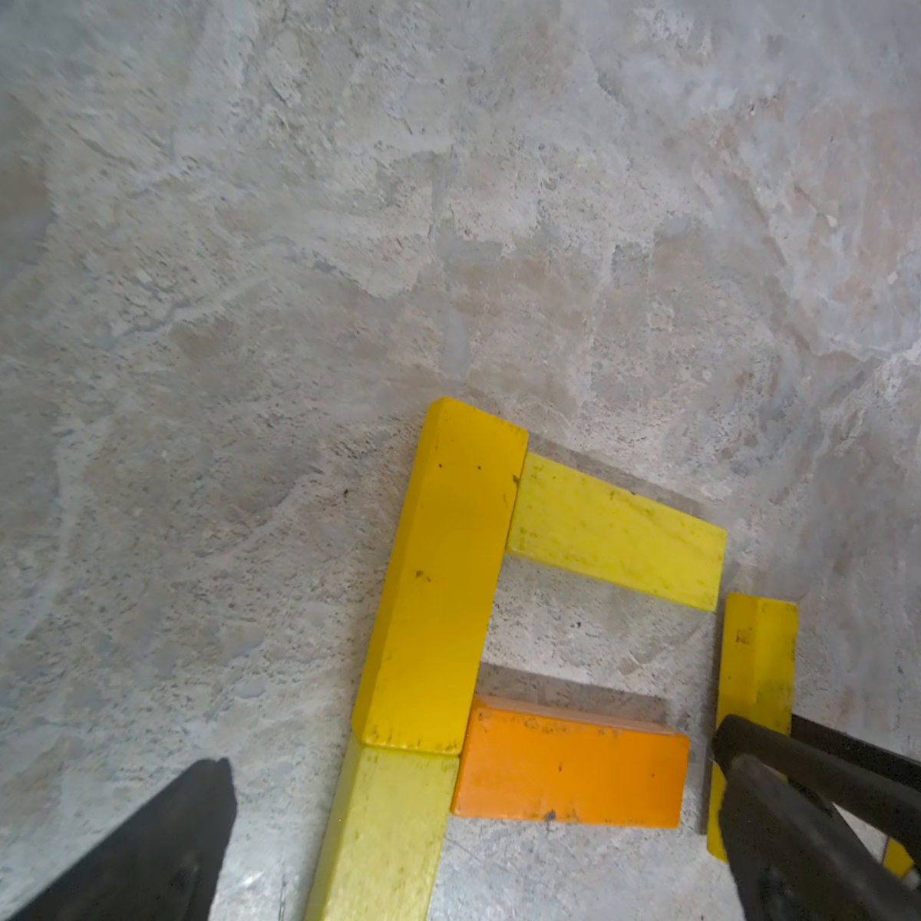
Input: Gripper pointing at the orange bar at pixel column 570, row 770 with under 1 inch of offset from its axis? Return a boolean.
Output: false
Input: How deep is the paler yellow bar at pixel column 618, row 530 relative to the fingertips, in the gripper's pointing direction? Measure in inches. Reply in plain English.
Output: Looks like 3.1 inches.
Input: lateral/vertical alignment correction for the paler yellow bar at pixel column 618, row 530
Measure in inches. Reply in plain English.
Output: 1.8 inches right and 0.0 inches up.
Input: Along the approach direction, how far is the orange bar at pixel column 570, row 770 past the fingertips? Measure in inches. Reply in plain English.
Output: 1.5 inches along the approach axis.
